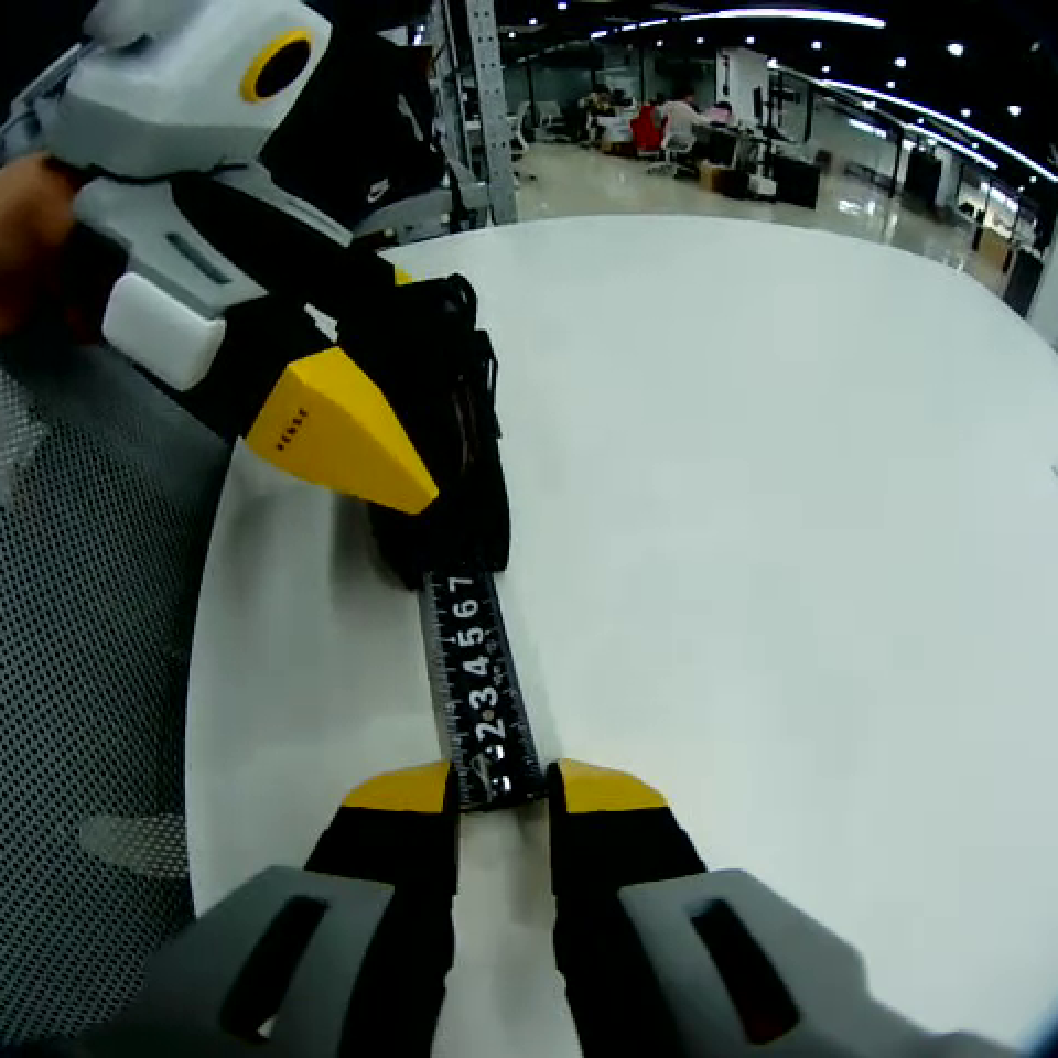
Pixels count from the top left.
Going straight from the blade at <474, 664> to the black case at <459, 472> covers 2 in.
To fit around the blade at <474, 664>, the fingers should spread 1 in.
